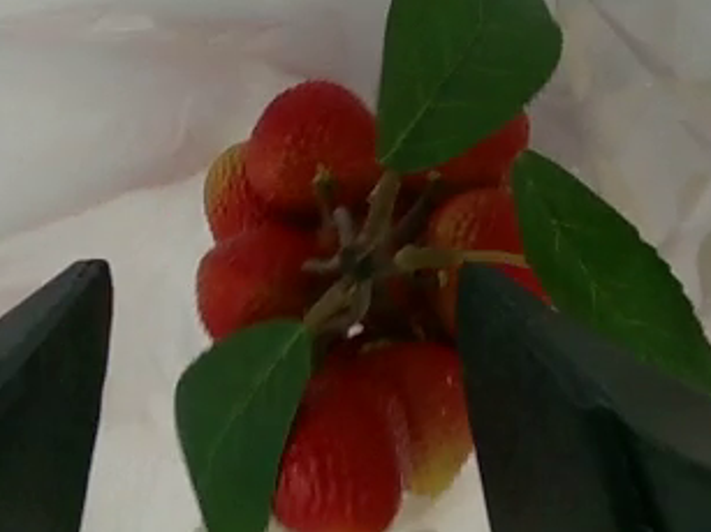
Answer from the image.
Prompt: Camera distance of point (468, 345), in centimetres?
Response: 14.5 centimetres

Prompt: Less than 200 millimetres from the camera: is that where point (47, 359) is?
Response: Yes

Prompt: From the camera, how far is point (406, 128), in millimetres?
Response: 189 millimetres

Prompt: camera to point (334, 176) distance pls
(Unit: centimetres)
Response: 20.3 centimetres

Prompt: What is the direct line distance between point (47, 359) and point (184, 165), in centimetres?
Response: 24.3 centimetres

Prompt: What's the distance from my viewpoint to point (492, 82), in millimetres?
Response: 189 millimetres

